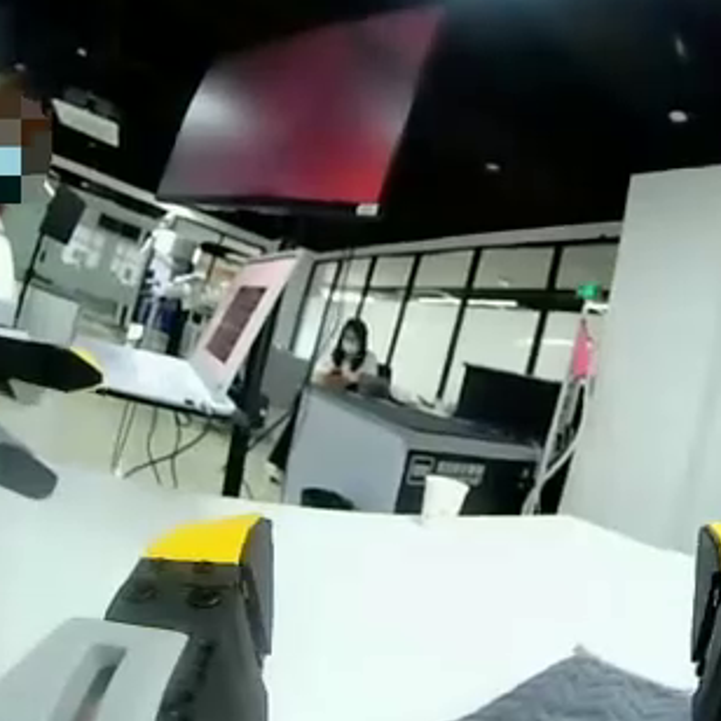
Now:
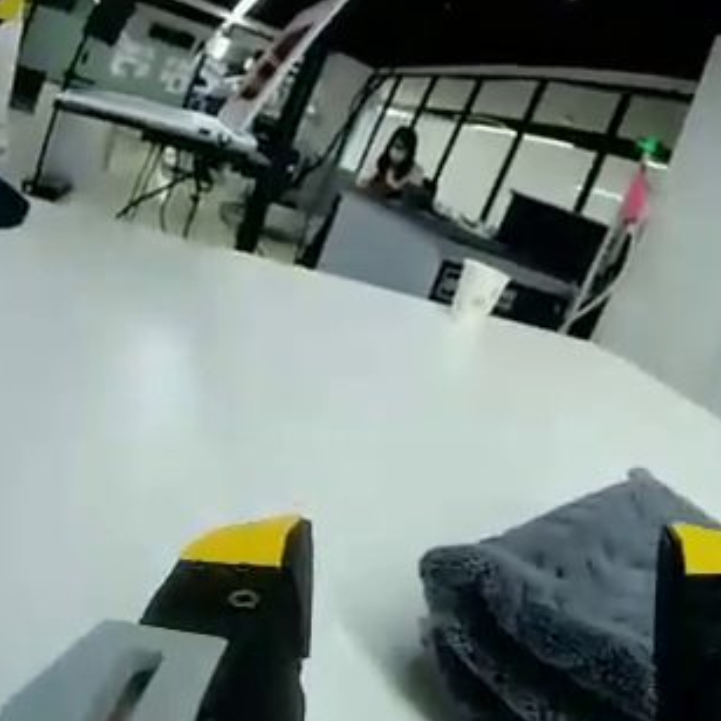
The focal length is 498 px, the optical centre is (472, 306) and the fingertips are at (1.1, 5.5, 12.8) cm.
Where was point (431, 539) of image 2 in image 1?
[432, 718]
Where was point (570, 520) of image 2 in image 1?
[521, 697]
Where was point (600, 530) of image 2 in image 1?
[542, 698]
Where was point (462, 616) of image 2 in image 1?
out of view
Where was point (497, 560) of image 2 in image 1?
out of view
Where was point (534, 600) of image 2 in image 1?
out of view
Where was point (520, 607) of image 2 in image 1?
out of view
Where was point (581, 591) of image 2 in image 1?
out of view
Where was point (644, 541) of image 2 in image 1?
[576, 698]
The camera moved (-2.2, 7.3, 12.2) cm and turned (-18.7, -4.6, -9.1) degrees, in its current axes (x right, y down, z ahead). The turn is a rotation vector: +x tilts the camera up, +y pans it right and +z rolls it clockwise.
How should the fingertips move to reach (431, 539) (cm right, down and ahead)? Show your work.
Same point in image 1: (432, 718)
Lens distortion: too large to triangulate
Depth by eye ≈ 22.9 cm
Right of the camera ≈ -2.0 cm
Down from the camera ≈ 11.6 cm
From the fingertips = (right, down, depth) − fingertips = (-2.0, 11.6, 22.9) − (1.1, 5.5, 12.8) = (-3.1, 6.1, 10.1) cm
If I closed now, would that point be between the fingertips? no
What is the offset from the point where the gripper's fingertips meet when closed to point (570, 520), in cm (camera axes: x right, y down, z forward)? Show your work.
Same point in image 1: (521, 697)
Lens distortion: too large to triangulate
Depth by eye ≈ 20.2 cm
Right of the camera ≈ 4.3 cm
Down from the camera ≈ 9.4 cm
From the fingertips = (right, down, depth) − fingertips = (4.3, 9.4, 20.2) − (1.1, 5.5, 12.8) = (3.2, 3.9, 7.4) cm
If I closed now, would that point be between the fingertips? no
